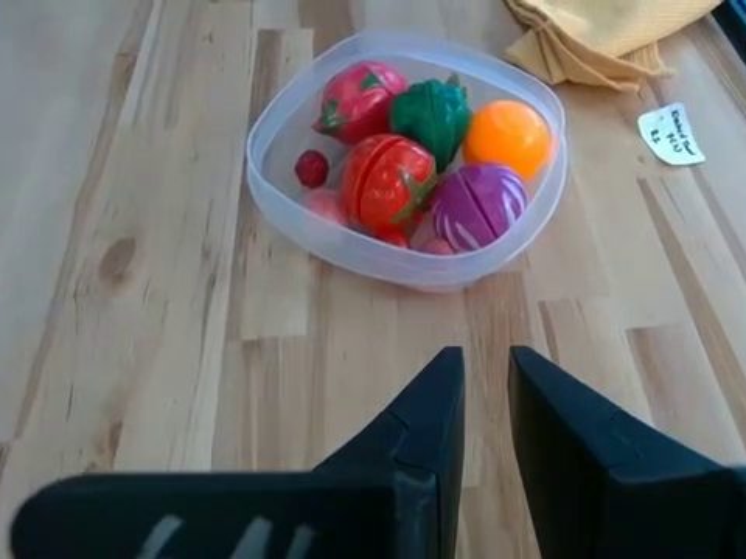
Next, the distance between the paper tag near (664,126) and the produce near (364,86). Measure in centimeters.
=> 23.2 cm
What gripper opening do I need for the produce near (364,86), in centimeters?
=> 4.4 cm
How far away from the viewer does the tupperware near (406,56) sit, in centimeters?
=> 34.9 cm
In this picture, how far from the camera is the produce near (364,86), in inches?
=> 12.1 in
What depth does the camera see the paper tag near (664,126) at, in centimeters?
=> 38.6 cm
